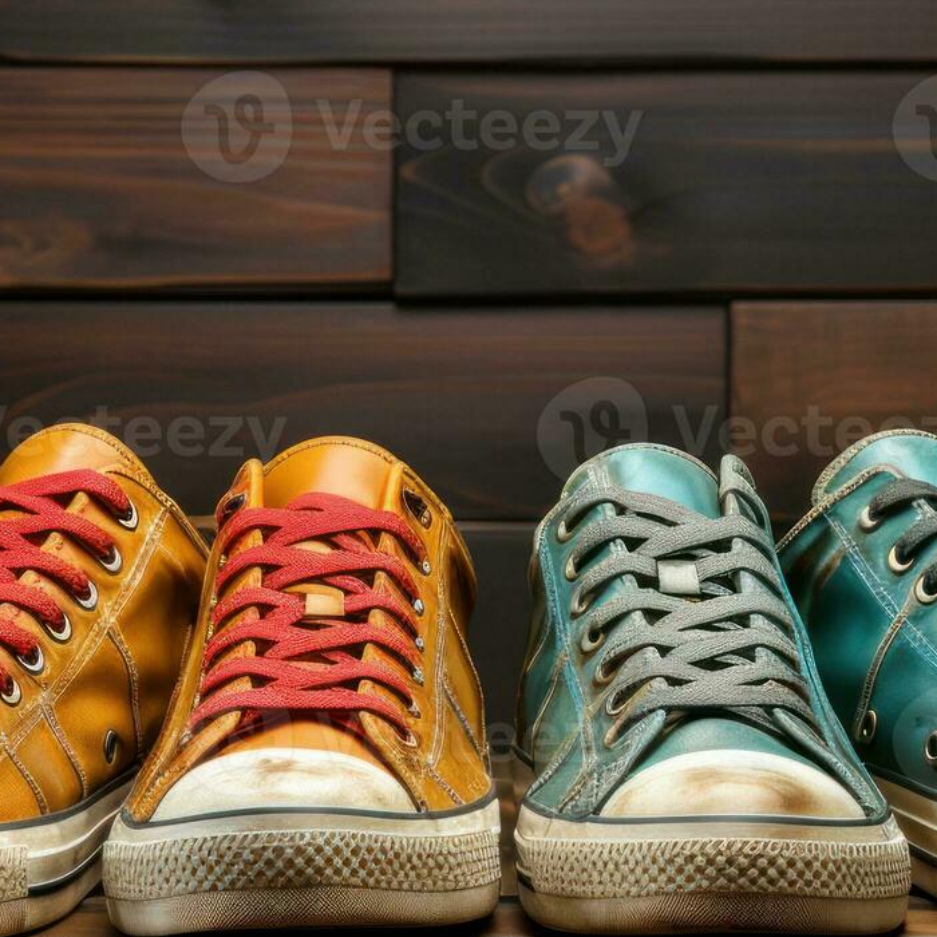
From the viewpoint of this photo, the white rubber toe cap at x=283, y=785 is 409 millimeters away.
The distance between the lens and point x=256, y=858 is 397 millimeters.
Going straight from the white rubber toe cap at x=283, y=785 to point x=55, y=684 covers 113 millimeters.
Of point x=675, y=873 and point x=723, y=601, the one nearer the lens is point x=675, y=873.
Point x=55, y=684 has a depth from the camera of 488 millimeters.
